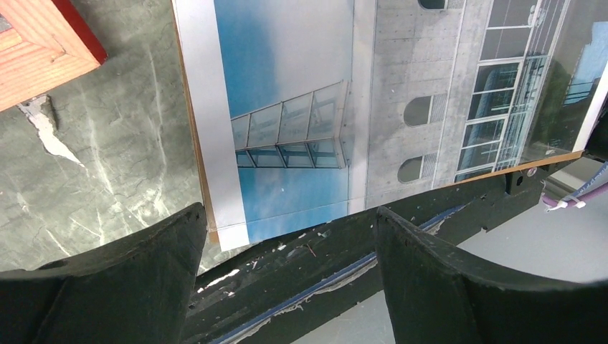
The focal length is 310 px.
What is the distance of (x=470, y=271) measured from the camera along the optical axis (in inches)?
2.86

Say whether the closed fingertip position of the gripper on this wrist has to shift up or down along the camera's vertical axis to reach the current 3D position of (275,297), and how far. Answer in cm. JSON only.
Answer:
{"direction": "down", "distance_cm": 8.1}

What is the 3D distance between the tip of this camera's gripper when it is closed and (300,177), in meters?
0.027

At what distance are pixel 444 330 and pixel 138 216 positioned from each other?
158 millimetres

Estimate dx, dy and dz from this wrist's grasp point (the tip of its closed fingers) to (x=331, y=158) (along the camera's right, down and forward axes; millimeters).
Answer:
(22, -26, 21)

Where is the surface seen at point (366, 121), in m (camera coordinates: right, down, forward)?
(0.035, -0.029, 0.171)

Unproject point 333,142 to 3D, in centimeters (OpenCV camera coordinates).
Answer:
(1.6, -1.7, 16.6)

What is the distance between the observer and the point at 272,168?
0.167 metres

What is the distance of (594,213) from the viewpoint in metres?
0.388

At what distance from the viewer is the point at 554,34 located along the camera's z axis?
189 mm

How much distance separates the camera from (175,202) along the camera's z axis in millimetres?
173

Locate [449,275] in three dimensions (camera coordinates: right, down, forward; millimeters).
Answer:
(35, 24, 73)

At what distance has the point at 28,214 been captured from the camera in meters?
0.148

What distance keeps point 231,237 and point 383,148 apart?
0.102 metres

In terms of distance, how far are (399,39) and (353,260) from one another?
17.4 cm

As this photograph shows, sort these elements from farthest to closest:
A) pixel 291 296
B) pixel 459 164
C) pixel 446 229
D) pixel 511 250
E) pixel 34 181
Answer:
pixel 511 250, pixel 446 229, pixel 291 296, pixel 459 164, pixel 34 181

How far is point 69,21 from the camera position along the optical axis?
104 millimetres

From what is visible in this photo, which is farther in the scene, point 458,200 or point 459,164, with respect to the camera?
point 458,200

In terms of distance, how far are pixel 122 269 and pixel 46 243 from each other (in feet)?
0.391

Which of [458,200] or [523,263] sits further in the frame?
[523,263]

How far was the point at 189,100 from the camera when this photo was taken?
0.469ft

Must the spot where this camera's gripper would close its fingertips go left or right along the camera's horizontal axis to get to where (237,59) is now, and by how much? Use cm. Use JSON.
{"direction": "left", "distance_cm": 2.3}

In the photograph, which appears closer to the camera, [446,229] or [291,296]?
[291,296]

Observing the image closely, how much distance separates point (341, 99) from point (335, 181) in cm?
4.6

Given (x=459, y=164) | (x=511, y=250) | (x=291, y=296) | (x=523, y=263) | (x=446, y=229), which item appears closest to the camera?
(x=459, y=164)

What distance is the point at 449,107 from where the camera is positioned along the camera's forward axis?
7.42 inches

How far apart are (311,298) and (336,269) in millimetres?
32
